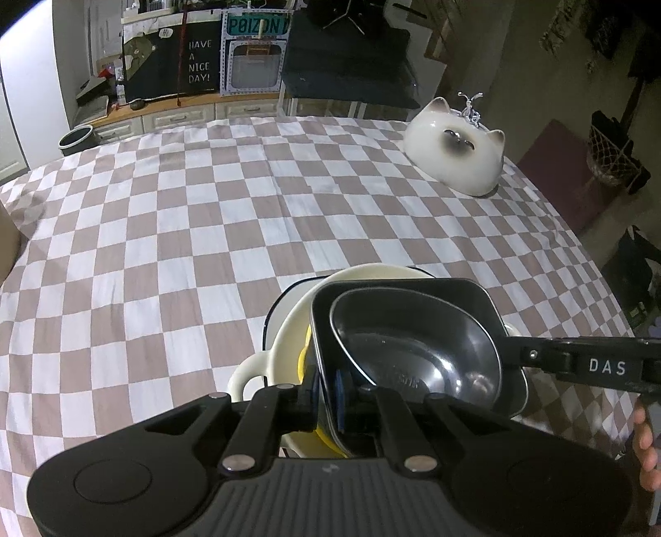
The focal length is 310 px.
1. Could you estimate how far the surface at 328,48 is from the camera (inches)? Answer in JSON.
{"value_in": 53.2}
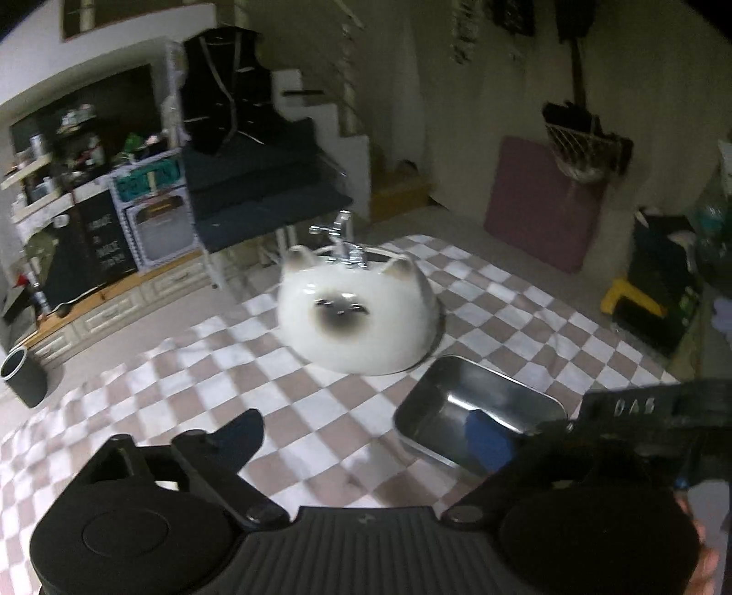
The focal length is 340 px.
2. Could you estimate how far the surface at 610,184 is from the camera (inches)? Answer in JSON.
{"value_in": 52.6}
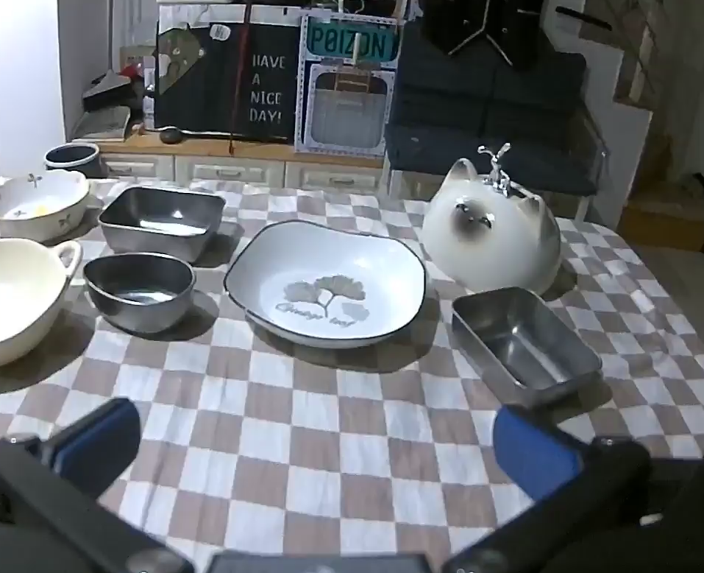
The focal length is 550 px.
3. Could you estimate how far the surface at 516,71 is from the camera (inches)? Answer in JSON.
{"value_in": 78.3}
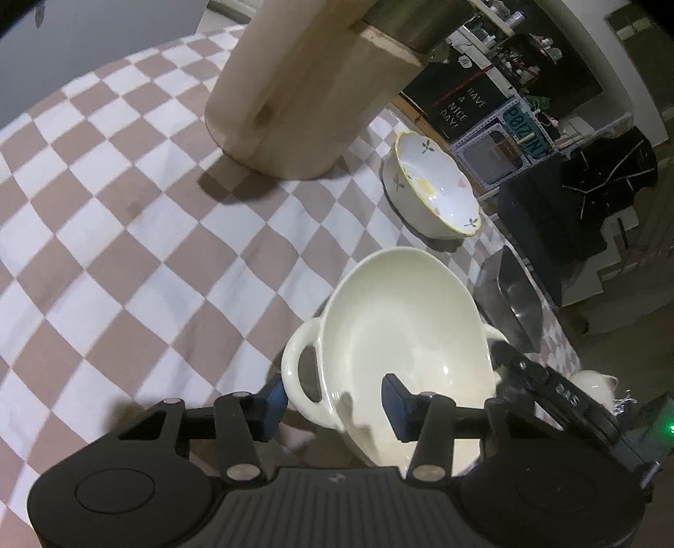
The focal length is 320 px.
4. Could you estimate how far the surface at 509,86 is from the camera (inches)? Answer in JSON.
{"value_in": 48.9}
